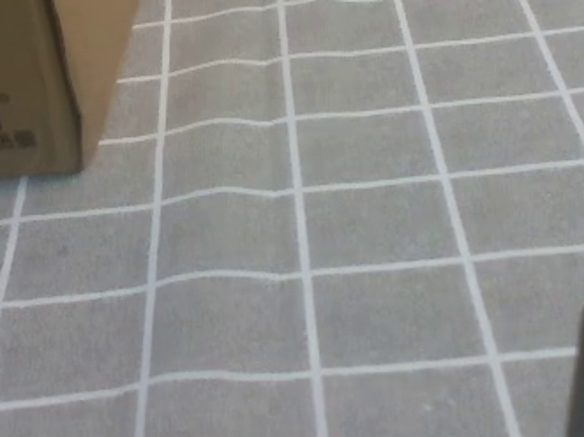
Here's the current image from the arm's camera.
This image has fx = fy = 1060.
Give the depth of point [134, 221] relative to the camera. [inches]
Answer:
Estimated at 13.8 inches.
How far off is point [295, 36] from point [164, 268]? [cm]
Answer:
About 13.7 centimetres, straight-line.
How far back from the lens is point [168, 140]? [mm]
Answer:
Depth: 382 millimetres.
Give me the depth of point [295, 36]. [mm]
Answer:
Estimated at 428 millimetres.
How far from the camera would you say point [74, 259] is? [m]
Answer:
Point [74, 259] sits about 0.339 metres away.
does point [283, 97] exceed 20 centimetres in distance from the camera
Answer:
yes
